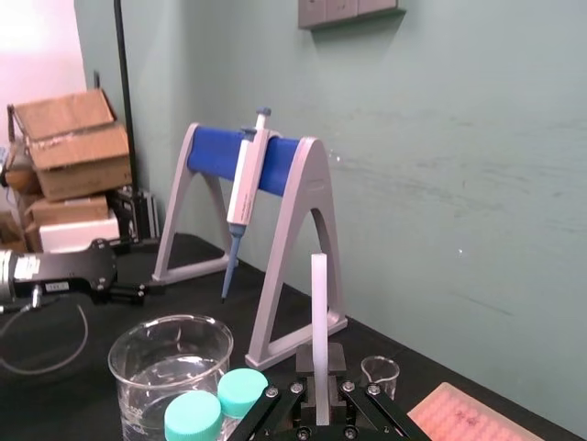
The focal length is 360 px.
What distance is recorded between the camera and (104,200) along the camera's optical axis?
1659mm

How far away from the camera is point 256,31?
98.7cm

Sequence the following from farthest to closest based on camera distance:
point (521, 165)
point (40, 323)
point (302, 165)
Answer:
point (521, 165) > point (40, 323) > point (302, 165)

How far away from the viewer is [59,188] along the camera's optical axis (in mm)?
1610

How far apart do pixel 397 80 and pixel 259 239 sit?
0.640 metres

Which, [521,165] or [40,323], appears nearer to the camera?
[40,323]

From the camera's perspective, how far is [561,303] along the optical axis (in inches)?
22.75

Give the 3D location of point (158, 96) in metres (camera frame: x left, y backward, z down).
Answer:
(0.584, -1.510, -0.544)

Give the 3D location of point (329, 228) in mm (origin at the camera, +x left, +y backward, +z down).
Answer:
(-41, -457, 3)

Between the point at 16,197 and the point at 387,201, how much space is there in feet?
7.099

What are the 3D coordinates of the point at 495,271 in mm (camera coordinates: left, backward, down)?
(-356, -644, 81)

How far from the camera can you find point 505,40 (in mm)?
567

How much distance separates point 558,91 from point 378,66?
328 millimetres

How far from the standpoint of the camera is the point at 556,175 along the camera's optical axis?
0.551 metres

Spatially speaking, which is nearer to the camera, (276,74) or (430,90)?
(430,90)

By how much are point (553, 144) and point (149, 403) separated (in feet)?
2.059

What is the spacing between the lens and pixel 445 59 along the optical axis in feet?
2.097

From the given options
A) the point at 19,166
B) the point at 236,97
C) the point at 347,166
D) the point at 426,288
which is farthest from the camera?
the point at 19,166

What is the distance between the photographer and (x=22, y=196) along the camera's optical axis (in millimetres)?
1872

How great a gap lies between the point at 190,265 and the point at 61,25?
7.442ft

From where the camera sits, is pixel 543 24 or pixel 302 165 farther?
pixel 543 24

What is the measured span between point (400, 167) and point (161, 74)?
1148 mm

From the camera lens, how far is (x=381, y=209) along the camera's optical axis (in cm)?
79.8
